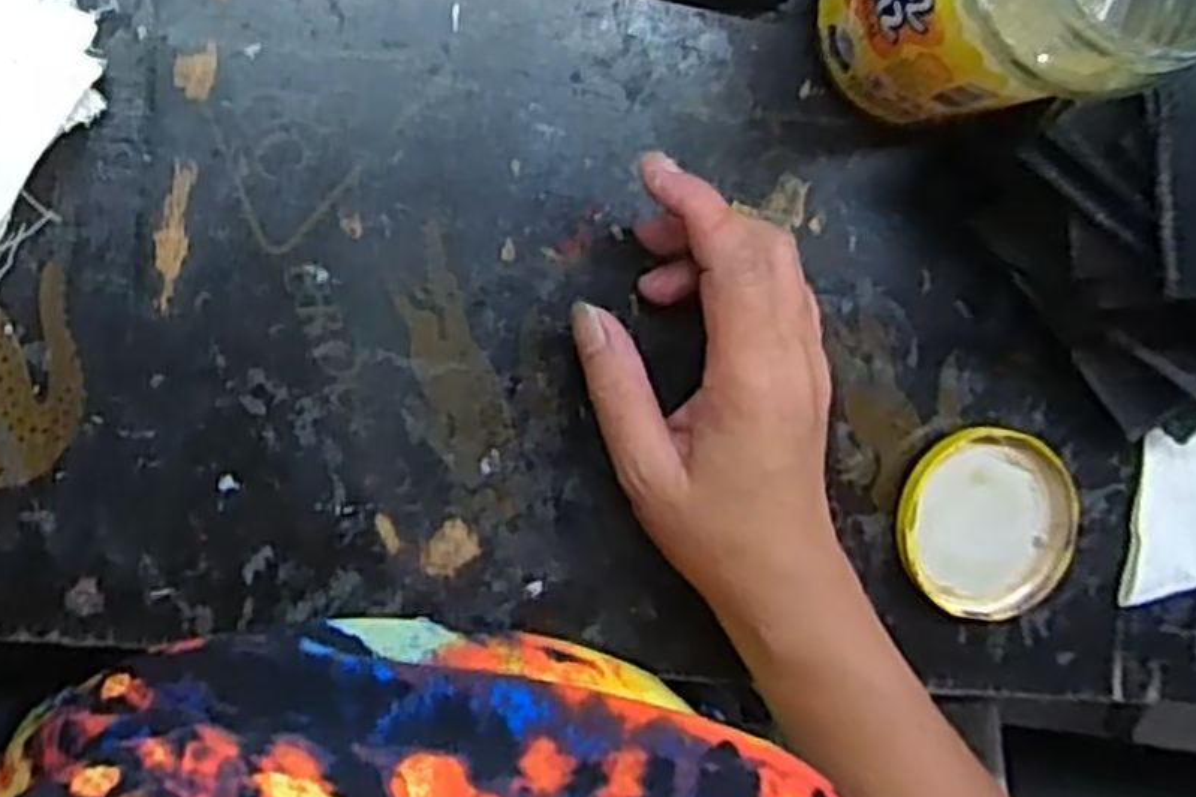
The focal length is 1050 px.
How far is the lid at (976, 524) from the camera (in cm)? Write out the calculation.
Opposite edges: (987, 426), (987, 622)
Physical size ≈ 7.7 cm
Size in the image = 622 - 426 = 196 px
Distance from the camera = focal length × physical size / size in the image = 1050 × 7.7 / 196 = 41.2 cm
